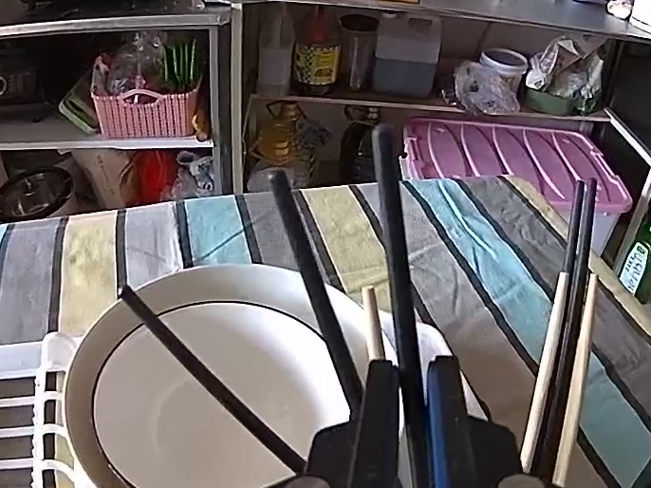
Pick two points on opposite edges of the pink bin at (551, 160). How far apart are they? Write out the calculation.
True size ≈ 59.3 cm
Edges: (412, 121), (628, 209)
Size in pixels = √((628 − 412)² + (209 − 121)²) = 233 px
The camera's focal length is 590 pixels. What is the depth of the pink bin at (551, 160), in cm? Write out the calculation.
Depth = focal length × true size ÷ size in pixels = 590 × 59.3 ÷ 233 = 150.2 cm
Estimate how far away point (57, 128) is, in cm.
107.6
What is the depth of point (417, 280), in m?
0.435
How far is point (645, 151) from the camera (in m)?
1.406
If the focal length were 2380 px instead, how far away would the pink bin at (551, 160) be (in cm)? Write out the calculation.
Depth = focal length × true size ÷ size in pixels = 2380 × 59.3 ÷ 233 = 605.7 cm
